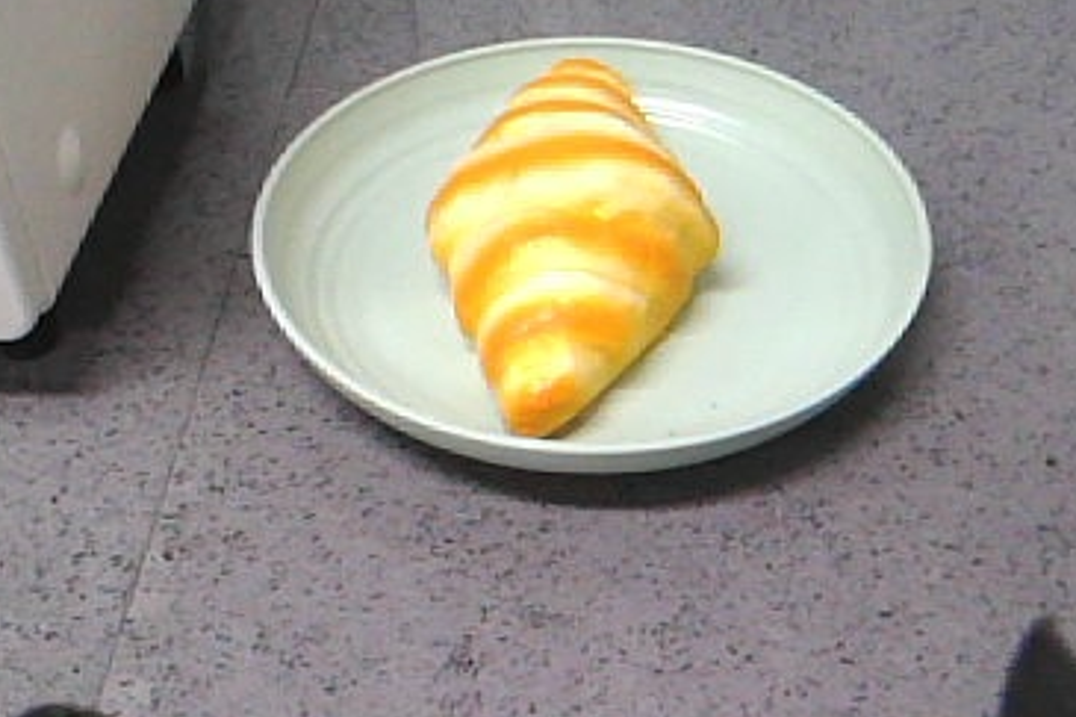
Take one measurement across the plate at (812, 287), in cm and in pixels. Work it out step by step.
Actual size: about 19.3 cm
Edge pixels: (252, 256), (930, 256)
Size in pixels = 930 - 252 = 678 px
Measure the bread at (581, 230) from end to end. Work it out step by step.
Actual size: about 7.5 cm
Edge pixels: (457, 314), (680, 165)
Size in pixels = sqrt((680 - 457)^2 + (314 - 165)^2) = 268 px
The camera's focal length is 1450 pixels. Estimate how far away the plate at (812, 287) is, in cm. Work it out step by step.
Depth = focal length * actual size / size in pixels = 1450 * 19.3 / 678 = 41.3 cm
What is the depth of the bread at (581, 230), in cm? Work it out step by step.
Depth = focal length * actual size / size in pixels = 1450 * 7.5 / 268 = 40.6 cm
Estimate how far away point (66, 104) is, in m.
0.399
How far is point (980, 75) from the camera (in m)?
0.531
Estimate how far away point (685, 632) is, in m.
0.352
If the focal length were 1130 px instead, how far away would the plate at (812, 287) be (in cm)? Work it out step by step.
Depth = focal length * actual size / size in pixels = 1130 * 19.3 / 678 = 32.2 cm
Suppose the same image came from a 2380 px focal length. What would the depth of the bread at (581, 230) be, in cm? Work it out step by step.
Depth = focal length * actual size / size in pixels = 2380 * 7.5 / 268 = 66.6 cm
